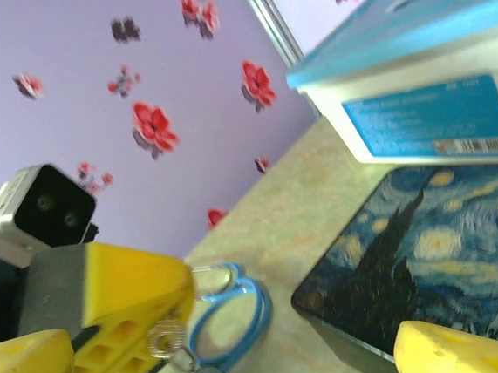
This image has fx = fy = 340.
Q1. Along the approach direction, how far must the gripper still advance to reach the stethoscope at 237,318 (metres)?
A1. 0.274 m.

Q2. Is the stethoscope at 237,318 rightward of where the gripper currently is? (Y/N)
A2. Y.

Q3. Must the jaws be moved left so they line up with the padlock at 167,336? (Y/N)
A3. Y.

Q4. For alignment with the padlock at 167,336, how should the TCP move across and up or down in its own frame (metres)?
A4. Left by 0.025 m / down by 0.027 m.

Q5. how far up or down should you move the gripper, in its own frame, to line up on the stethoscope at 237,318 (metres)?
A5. Down by 0.243 m.

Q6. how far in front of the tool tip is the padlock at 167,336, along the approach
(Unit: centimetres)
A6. 2.9 cm.

